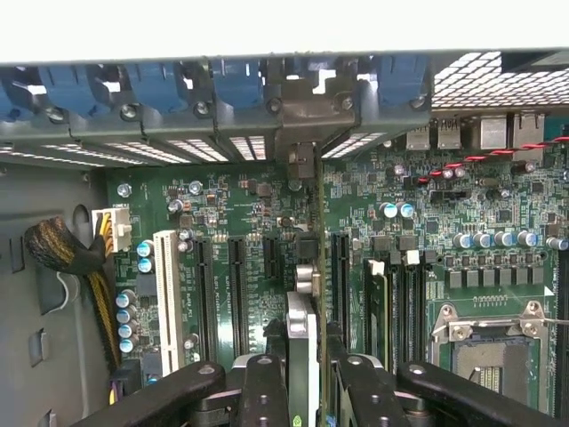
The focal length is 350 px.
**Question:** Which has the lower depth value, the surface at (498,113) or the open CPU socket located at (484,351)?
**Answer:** surface at (498,113)

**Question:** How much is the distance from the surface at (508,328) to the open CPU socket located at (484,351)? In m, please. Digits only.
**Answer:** 0.021

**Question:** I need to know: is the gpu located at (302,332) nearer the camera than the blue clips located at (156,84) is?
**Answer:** No

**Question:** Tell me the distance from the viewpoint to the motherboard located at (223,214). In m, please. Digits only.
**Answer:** 0.209

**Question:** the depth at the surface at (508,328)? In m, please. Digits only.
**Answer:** 0.218

